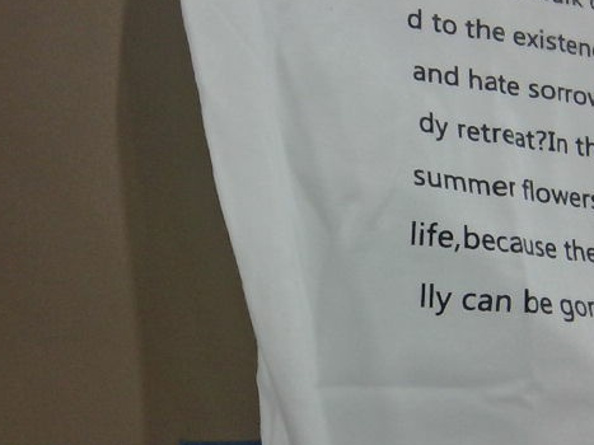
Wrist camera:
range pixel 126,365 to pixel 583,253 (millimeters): 179
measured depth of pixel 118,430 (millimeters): 193
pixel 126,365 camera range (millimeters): 196
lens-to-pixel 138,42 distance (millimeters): 213
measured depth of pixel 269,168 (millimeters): 202
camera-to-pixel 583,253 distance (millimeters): 239
